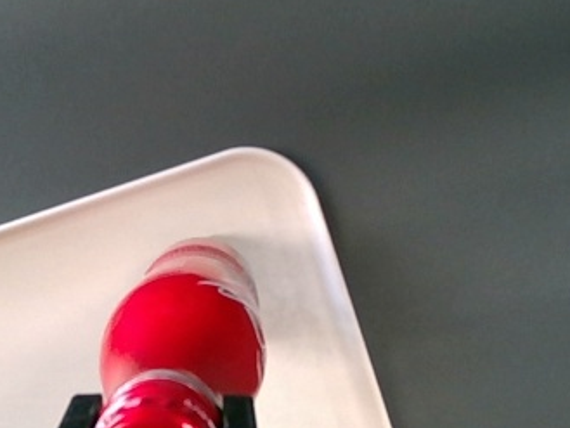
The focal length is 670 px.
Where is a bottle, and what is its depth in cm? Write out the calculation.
Position in the image: (181, 340)
Edges: (101, 377), (255, 393)
Size in the image = √((255 − 101)² + (393 − 377)²) = 155 px
True size ≈ 4.1 cm
Distance from the camera = focal length × true size / size in the image = 670 × 4.1 / 155 = 17.7 cm
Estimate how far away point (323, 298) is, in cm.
31.5
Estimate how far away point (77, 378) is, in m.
0.32
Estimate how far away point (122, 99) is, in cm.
32.3
